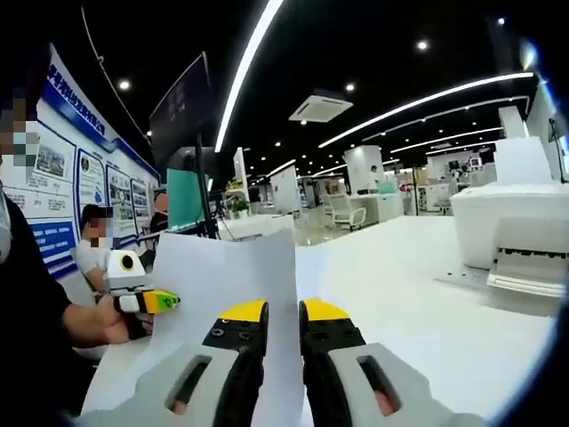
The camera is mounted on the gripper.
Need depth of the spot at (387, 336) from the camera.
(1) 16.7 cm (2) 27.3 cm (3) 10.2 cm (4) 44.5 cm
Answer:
(1)
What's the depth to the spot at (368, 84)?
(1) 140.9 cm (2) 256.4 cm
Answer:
(2)
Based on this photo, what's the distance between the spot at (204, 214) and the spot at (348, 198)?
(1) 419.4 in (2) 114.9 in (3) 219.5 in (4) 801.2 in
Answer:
(2)
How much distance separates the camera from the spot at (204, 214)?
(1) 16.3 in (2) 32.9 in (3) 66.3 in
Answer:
(2)
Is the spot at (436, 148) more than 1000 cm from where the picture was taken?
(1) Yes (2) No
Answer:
(2)
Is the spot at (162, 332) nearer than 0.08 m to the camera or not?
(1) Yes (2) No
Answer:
(2)
